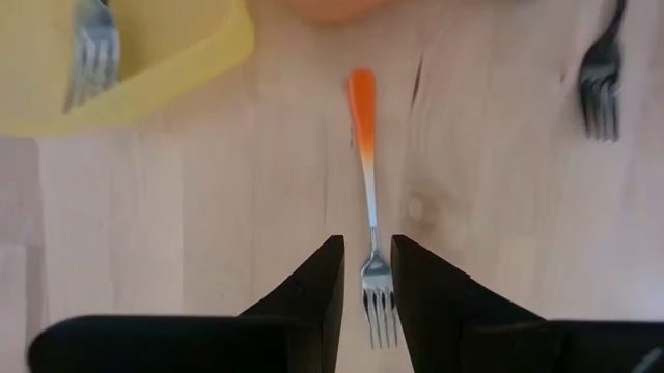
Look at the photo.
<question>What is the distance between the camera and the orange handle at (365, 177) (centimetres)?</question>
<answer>21.6 cm.</answer>
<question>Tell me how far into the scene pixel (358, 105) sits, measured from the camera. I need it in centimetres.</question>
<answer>20.9 cm.</answer>
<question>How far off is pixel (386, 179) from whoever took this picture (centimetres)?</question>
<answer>21.9 cm.</answer>
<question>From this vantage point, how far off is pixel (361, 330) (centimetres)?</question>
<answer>23.5 cm.</answer>
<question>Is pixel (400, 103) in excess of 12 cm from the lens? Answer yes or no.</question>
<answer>Yes.</answer>
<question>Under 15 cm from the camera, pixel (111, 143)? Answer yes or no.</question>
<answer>No.</answer>
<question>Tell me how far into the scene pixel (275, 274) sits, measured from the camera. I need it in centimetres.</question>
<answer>22.9 cm.</answer>
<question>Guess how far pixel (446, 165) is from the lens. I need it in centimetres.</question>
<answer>21.7 cm.</answer>
